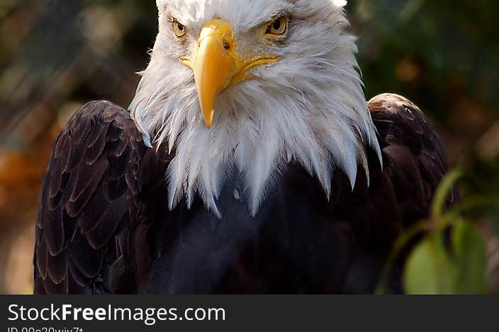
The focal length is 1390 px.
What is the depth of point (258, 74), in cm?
77.4
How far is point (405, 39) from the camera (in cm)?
99.9
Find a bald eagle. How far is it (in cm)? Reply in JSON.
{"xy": [237, 149], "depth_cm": 78.5}
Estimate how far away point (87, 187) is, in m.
0.800
